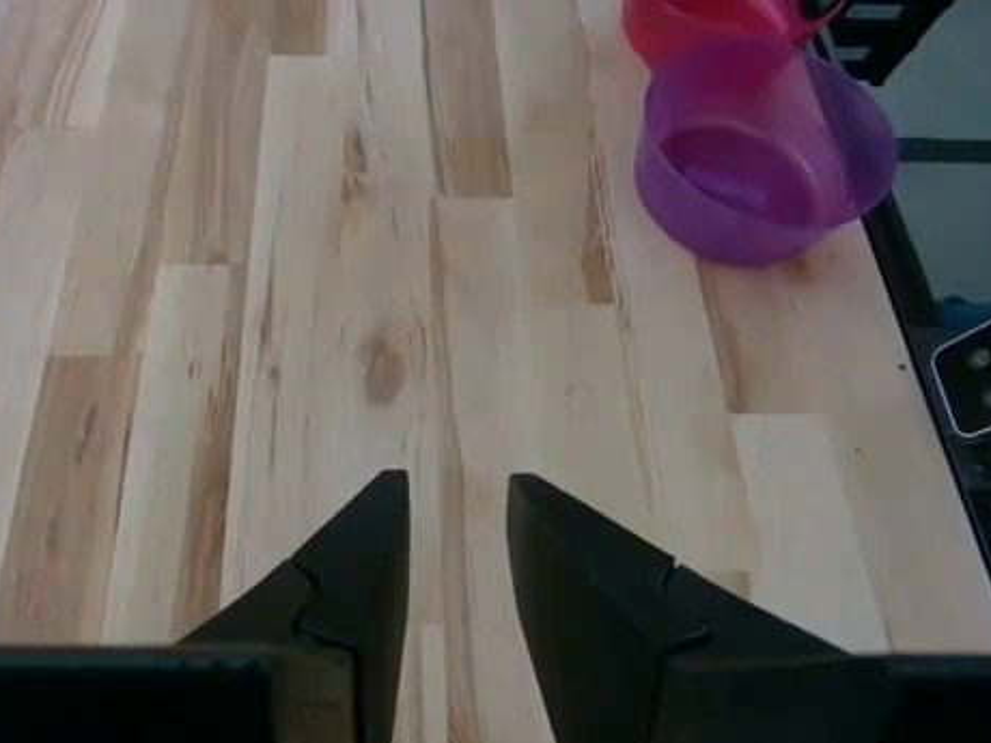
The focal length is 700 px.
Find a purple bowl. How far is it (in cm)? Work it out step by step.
Pixel: (768, 136)
Opposite edges: (650, 210), (853, 84)
Size in the image = √((853 - 650)² + (210 - 84)²) = 239 px
Real size ≈ 11.8 cm
Distance = focal length · real size / size in the image = 700 · 11.8 / 239 = 34.6 cm
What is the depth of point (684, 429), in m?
0.313
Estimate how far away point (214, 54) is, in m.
0.404
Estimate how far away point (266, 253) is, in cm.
34.6
